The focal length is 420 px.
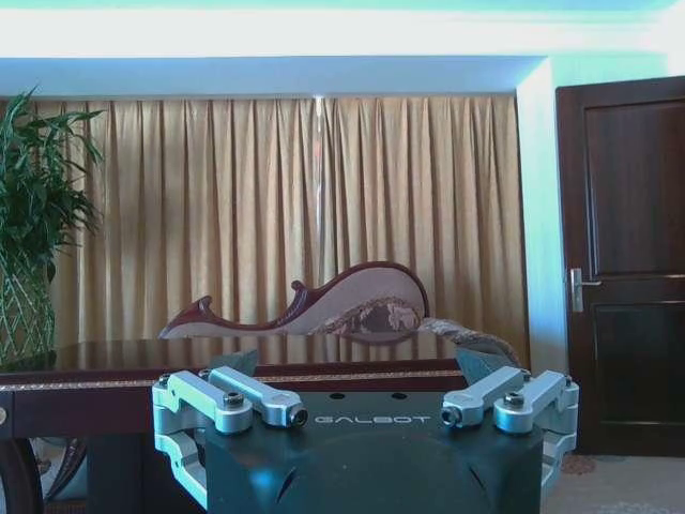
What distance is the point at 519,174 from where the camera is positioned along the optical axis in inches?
126.94

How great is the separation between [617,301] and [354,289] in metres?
1.429

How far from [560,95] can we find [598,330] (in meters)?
1.302

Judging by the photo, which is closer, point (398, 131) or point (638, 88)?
point (638, 88)

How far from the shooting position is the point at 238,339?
52.53 inches

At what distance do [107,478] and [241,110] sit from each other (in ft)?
8.454

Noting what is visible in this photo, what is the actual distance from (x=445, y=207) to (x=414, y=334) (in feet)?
6.787

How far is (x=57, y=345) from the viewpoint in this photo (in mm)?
2964

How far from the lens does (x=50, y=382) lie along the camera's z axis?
37.92 inches

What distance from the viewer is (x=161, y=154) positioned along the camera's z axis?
3.116 m

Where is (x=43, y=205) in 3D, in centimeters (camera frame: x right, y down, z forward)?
(-158.1, -29.5, 222.5)

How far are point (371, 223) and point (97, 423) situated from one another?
2.476 m

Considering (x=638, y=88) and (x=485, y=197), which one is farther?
(x=485, y=197)

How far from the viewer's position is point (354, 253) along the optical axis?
318.9cm

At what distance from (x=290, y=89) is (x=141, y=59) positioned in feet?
3.099

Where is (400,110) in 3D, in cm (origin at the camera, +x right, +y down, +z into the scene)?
(48.8, -115.9, 324.6)

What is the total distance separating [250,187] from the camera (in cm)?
313.4

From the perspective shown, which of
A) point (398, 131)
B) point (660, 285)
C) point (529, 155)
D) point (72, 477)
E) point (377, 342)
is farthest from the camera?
point (398, 131)

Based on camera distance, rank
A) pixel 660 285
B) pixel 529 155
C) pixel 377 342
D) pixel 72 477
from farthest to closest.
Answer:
pixel 529 155, pixel 660 285, pixel 72 477, pixel 377 342

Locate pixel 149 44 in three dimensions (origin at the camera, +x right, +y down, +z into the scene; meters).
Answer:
(-1.052, -1.202, 2.312)

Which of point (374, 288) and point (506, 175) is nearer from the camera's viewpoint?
point (374, 288)

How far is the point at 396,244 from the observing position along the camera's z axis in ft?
10.521

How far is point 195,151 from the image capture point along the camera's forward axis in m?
3.134
